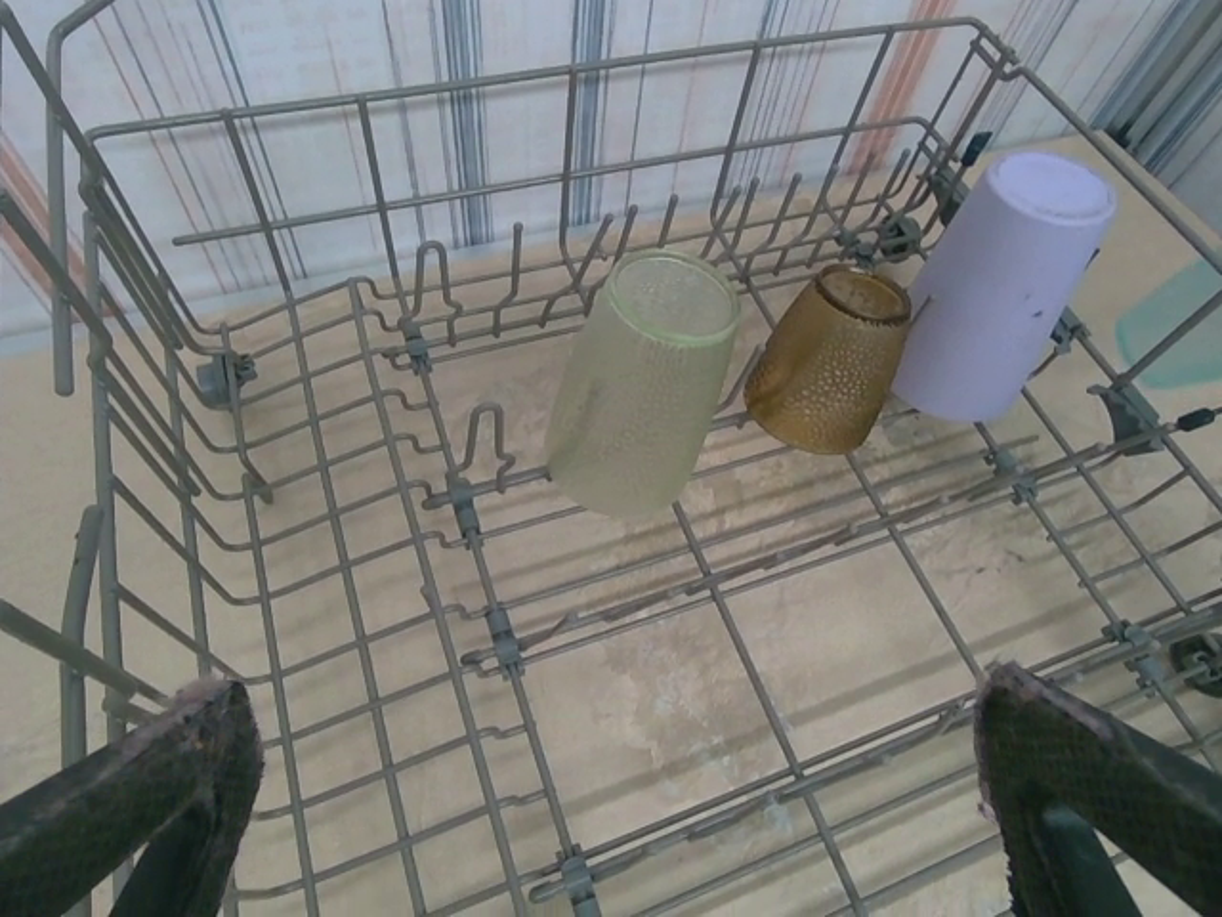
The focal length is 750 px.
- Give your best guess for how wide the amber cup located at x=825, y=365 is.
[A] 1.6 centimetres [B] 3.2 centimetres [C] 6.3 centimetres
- [C]
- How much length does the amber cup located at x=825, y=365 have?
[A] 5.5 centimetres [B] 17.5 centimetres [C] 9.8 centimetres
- [C]
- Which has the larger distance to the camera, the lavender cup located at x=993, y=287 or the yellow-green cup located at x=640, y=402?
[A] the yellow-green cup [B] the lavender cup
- [B]
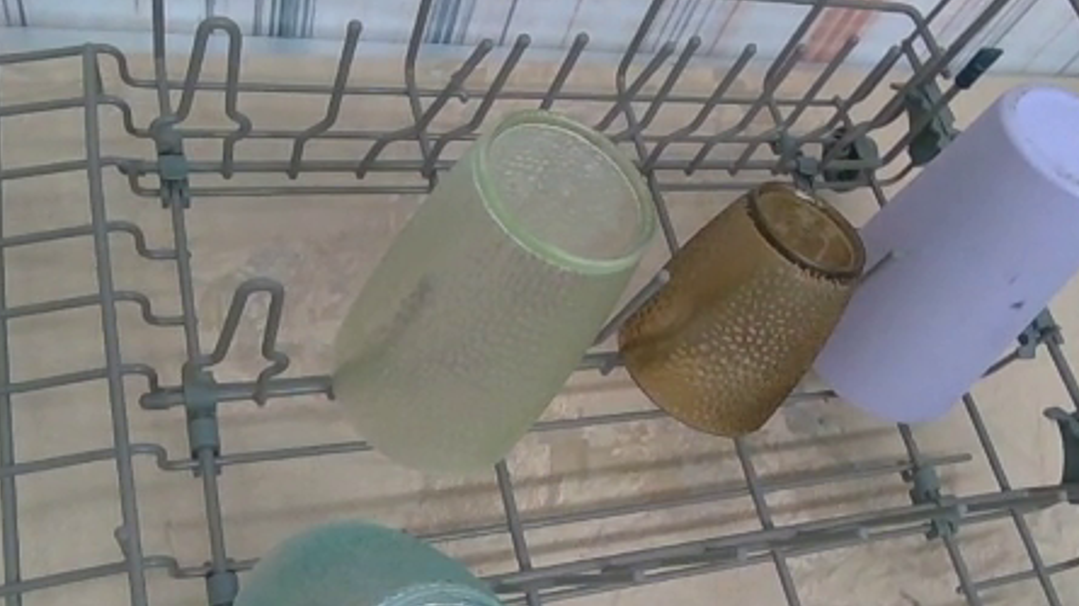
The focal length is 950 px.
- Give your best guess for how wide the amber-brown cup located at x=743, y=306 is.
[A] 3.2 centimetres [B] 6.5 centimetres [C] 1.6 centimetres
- [B]
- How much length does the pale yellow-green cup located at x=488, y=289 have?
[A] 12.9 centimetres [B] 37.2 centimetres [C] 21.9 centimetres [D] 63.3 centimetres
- [A]
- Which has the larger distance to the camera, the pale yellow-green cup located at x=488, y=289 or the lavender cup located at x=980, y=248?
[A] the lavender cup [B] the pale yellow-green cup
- [A]
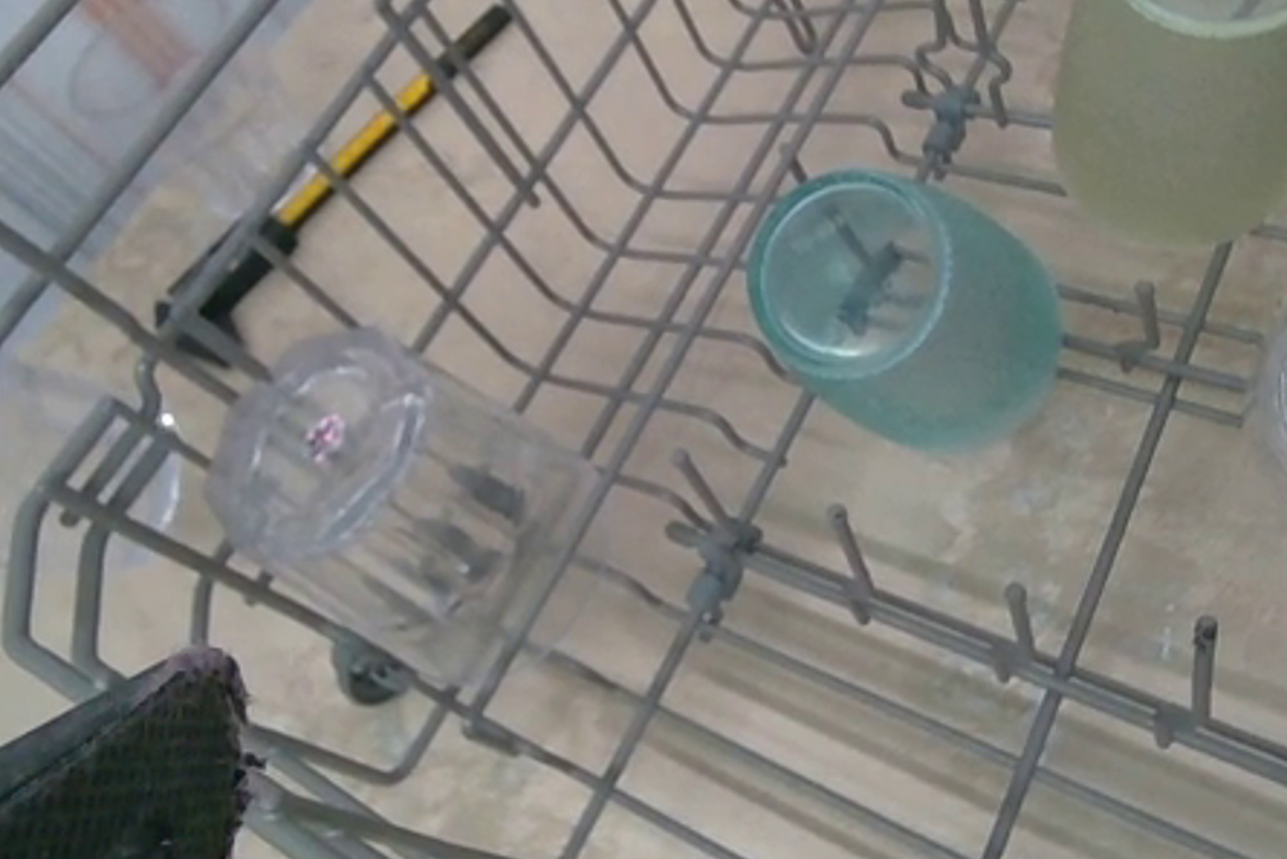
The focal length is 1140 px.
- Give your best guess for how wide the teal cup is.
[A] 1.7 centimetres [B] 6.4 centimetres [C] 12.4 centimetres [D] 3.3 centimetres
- [B]
